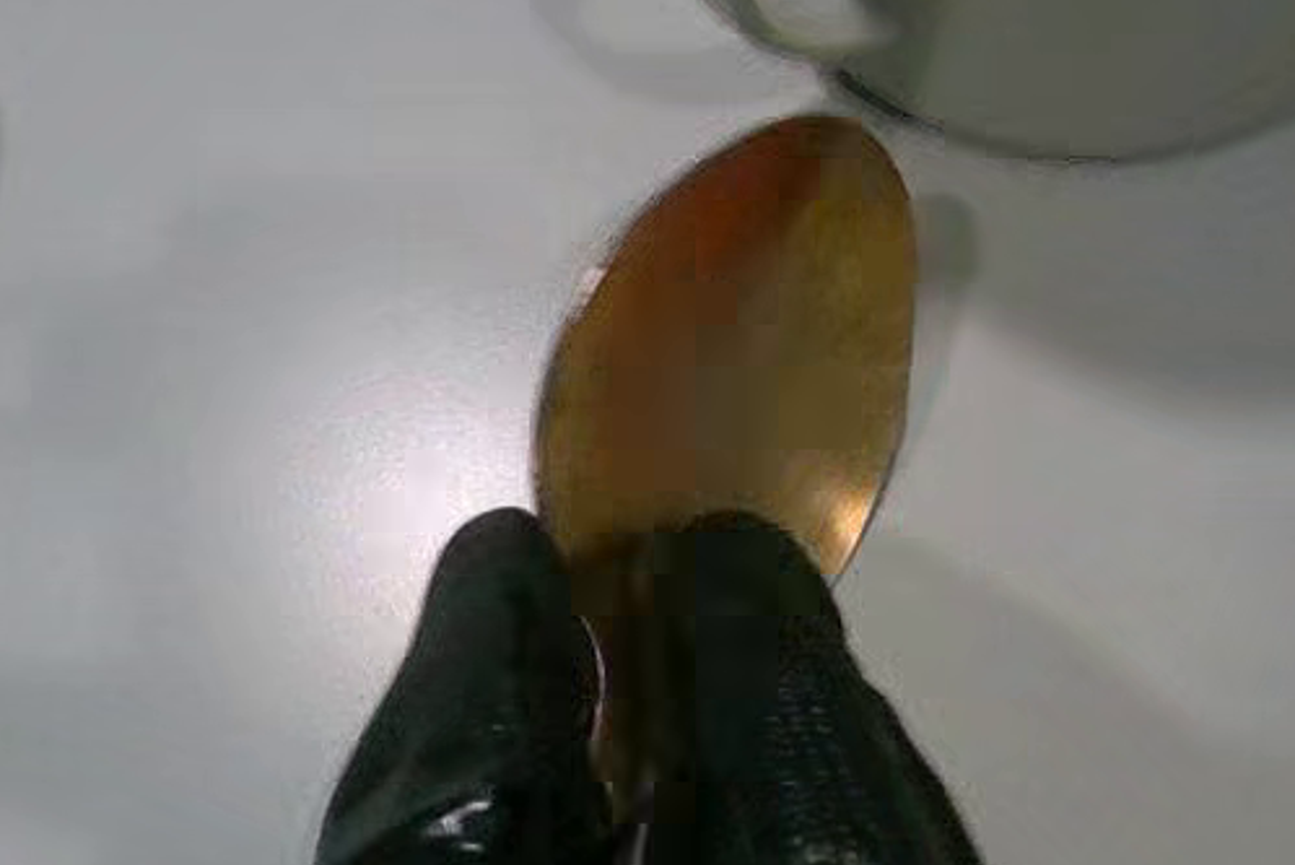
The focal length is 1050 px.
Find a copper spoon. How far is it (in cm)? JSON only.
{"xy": [740, 362], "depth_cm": 11.5}
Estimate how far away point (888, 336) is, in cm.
12.2
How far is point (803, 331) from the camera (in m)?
0.118
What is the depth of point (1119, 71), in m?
0.121
